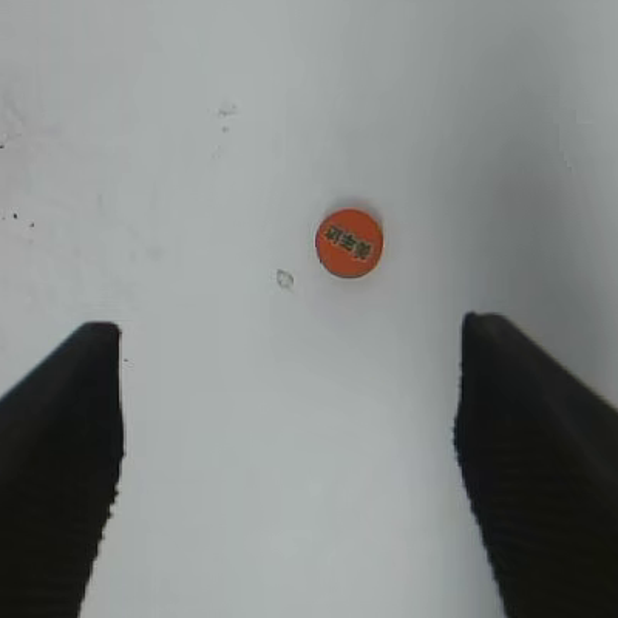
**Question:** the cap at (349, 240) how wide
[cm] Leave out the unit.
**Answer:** 3

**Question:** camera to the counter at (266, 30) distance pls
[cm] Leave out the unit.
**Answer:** 35

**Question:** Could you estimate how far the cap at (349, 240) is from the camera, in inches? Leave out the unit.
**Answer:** 12

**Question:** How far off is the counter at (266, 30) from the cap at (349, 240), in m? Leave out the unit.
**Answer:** 0.11

